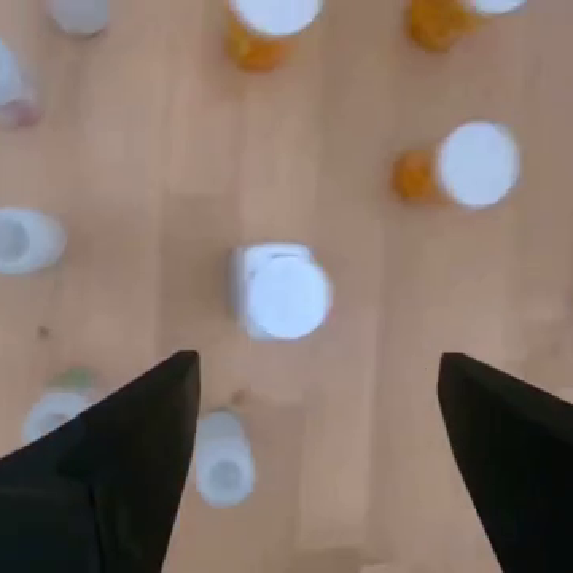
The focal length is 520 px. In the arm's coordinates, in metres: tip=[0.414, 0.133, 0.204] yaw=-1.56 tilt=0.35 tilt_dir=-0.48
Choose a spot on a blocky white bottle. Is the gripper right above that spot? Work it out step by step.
Blocky white bottle: pixel (280, 293)
Spot straight below the gripper: (246, 313)
Error right in the image ≈ 0.015 m
Error up in the image ≈ 0.009 m
Image right, in the arm's axes = (cos(yaw), sin(yaw)) = (cos(-1.56), sin(-1.56)) = (0.011, -1.000)
Image up, in the arm's axes = (-sin(yaw), cos(yaw)) = (1.000, 0.011)
Move = error right * image right + error up * image up = 0.015 * (0.011, -1.000) + 0.009 * (1.000, 0.011) = (0.009, -0.015) m
Target = tip + move = (0.414, 0.133) + (0.009, -0.015) = (0.423, 0.118) m
Length of the move = sqrt(0.009^2 + (-0.015)^2) = 0.017 m
Lined up (within 0.02 m)? 0.017 < 0.02, so yes
